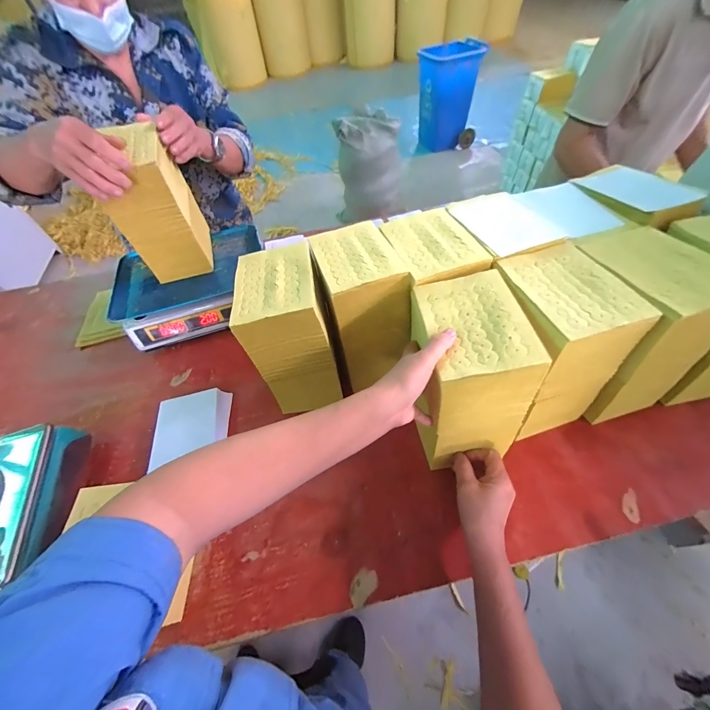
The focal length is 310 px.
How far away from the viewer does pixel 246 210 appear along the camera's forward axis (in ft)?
3.418

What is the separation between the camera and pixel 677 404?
51.4cm

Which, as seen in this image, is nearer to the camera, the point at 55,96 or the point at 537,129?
the point at 55,96

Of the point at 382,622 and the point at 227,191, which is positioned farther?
the point at 382,622

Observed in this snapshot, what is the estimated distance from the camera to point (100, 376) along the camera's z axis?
67.3cm

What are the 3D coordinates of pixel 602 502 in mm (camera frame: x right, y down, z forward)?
(362, 216, 449)

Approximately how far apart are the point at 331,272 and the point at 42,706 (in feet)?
1.428

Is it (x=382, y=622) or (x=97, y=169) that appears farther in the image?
(x=382, y=622)

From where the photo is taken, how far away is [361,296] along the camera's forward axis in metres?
0.439

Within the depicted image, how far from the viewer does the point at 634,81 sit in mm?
724

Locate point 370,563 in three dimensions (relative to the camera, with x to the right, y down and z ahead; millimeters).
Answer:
(21, 292, 430)

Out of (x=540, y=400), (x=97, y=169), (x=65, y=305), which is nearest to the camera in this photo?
(x=540, y=400)

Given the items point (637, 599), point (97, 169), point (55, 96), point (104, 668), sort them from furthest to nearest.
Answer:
point (637, 599) > point (55, 96) > point (97, 169) > point (104, 668)

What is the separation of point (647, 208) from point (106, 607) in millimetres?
750

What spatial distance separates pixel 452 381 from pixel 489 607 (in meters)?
0.254

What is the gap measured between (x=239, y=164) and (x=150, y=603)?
0.928 meters

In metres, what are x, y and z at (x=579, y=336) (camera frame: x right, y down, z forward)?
(0.254, -0.021, 0.347)

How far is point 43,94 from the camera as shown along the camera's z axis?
66.3cm

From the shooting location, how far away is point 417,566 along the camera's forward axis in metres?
0.422

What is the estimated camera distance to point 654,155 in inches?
33.83

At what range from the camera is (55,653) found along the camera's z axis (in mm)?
159

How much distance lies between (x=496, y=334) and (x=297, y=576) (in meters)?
0.421

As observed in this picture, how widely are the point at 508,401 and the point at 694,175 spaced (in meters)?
0.568
